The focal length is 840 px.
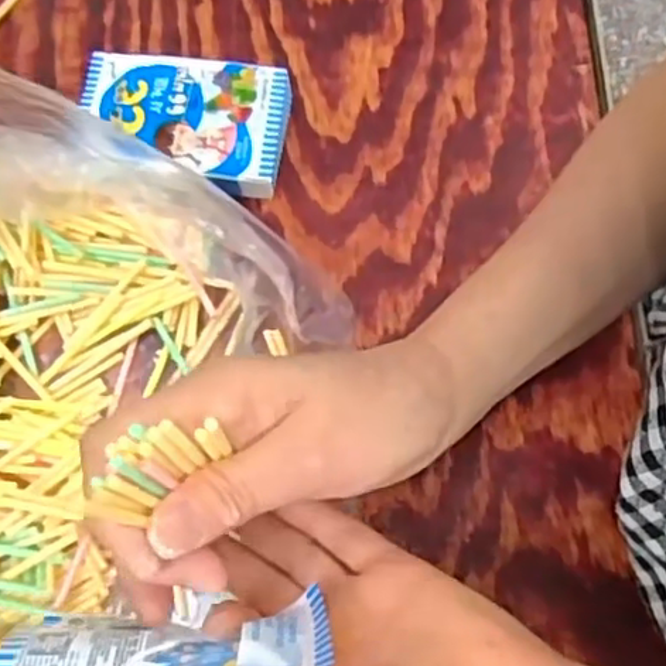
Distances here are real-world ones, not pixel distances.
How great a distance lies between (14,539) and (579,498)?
0.262 meters

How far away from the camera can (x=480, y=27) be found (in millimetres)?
495

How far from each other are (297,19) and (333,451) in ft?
1.055

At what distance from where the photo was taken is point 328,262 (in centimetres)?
44.6

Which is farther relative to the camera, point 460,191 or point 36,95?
point 460,191

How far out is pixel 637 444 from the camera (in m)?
0.293

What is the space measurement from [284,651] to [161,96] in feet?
0.971

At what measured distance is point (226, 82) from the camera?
17.76 inches

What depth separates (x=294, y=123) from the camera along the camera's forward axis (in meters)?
0.475

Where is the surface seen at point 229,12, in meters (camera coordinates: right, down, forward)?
(-0.060, -0.187, 0.500)

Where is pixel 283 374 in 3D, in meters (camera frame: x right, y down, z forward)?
(-0.015, 0.013, 0.264)

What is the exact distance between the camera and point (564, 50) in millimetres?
481

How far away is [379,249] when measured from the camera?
44.7 cm

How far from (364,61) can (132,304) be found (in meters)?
0.190

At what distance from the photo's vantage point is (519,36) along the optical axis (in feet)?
1.600

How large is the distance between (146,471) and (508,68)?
34.0 cm

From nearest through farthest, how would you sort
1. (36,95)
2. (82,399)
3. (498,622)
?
1. (498,622)
2. (36,95)
3. (82,399)

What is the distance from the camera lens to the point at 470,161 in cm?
46.5

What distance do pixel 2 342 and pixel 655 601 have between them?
1.057 feet

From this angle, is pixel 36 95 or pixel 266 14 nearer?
pixel 36 95

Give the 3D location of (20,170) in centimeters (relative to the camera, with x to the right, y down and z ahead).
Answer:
(-13.7, -7.1, 37.5)

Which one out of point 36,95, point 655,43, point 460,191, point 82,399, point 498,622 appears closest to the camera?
point 498,622

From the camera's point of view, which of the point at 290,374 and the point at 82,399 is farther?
the point at 82,399
